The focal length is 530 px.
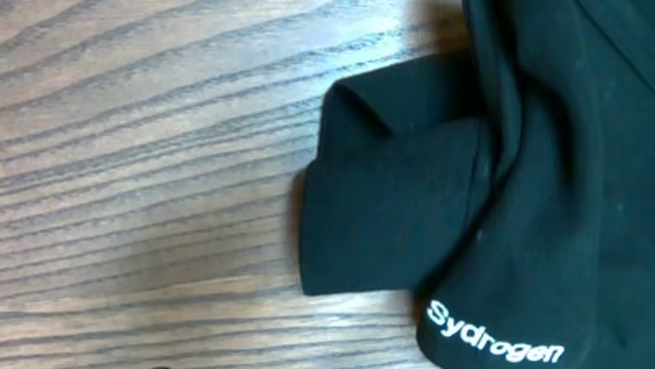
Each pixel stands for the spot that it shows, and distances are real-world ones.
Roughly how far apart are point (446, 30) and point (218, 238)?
0.12m

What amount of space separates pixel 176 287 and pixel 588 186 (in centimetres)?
15.4

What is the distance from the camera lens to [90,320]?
21.0 centimetres

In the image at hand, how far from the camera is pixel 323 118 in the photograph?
0.699 ft

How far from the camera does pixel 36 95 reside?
0.21 meters

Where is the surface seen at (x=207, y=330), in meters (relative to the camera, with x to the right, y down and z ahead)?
(-0.046, 0.057, 0.211)

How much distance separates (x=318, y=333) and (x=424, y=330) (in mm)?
47

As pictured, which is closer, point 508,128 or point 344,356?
point 508,128

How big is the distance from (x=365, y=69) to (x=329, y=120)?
1.05 inches

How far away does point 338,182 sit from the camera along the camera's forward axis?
0.591 feet

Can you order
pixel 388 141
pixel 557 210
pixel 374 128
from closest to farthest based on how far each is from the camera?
pixel 557 210 < pixel 388 141 < pixel 374 128

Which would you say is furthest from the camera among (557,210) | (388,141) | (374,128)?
(374,128)

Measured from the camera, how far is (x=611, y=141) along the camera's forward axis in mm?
174

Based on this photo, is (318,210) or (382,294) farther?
(382,294)

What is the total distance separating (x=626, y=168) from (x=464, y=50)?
7.9 centimetres

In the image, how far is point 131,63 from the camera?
0.698 feet

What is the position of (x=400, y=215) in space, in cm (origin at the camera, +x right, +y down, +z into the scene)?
(2.4, 1.0, 17.3)

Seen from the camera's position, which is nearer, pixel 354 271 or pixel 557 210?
pixel 557 210

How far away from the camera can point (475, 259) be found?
0.17 meters

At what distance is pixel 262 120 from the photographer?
214 mm

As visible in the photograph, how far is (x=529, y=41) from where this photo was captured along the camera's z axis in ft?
0.49

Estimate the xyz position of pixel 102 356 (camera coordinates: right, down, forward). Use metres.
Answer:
(-0.085, 0.065, 0.210)

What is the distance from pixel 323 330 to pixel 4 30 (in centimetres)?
16.2
